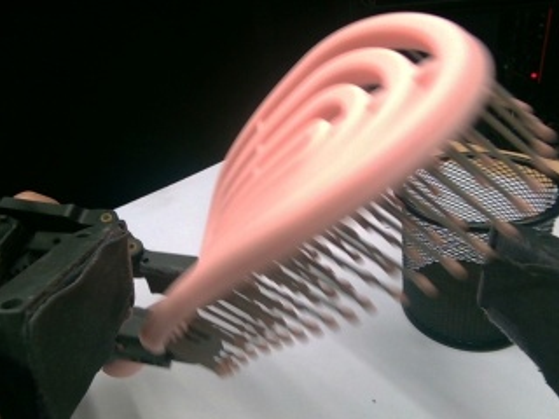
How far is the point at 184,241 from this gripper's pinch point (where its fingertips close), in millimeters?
315

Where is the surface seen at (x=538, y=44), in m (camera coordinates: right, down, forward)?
(1.119, -0.713, 1.649)

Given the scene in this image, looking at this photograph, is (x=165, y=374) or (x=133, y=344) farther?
(x=165, y=374)

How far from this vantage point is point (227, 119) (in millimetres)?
1305

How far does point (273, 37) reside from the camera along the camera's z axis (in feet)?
4.23

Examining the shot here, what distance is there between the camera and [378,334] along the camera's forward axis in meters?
0.26

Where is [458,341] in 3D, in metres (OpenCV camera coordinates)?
(0.113, 0.084, 0.242)

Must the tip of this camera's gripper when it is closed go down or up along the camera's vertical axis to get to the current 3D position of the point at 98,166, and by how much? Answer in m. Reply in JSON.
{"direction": "up", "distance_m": 0.133}

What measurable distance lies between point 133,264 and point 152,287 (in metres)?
0.01

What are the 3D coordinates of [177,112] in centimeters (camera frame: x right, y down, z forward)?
(-32.4, -30.7, 119.6)

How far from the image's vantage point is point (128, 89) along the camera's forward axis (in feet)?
3.55

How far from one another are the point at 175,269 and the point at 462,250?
5.98 inches

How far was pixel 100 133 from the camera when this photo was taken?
1.08 metres

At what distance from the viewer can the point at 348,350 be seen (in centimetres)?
25.6

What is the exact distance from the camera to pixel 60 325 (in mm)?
61

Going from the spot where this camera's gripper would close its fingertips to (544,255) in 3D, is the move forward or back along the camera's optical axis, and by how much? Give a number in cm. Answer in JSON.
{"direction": "back", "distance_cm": 3.9}

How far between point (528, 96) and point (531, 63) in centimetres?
14.2

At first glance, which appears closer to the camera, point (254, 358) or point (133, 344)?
point (133, 344)

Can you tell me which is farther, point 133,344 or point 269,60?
point 269,60

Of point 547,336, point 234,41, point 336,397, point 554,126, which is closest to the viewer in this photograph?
point 547,336

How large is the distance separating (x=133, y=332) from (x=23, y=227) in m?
0.08

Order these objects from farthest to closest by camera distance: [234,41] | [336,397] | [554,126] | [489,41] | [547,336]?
[554,126]
[489,41]
[234,41]
[336,397]
[547,336]

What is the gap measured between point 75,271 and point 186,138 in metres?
1.23

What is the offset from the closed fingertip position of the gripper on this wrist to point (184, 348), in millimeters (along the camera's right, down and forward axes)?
(-41, 44, 23)

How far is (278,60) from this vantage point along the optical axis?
133.0 centimetres

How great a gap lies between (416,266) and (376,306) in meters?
0.06

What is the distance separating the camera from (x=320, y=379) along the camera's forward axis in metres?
0.24
